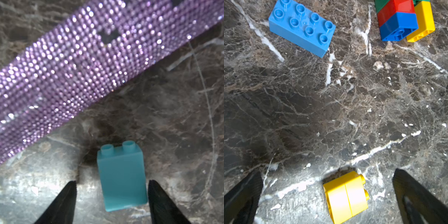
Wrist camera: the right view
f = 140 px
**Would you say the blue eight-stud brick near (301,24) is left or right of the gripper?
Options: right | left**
left

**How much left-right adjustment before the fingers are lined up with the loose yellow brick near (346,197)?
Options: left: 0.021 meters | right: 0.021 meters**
right: 0.021 meters

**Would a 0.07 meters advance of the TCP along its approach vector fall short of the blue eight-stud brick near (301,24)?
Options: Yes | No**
Yes

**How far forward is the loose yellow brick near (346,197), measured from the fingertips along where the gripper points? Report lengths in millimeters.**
19 millimeters.

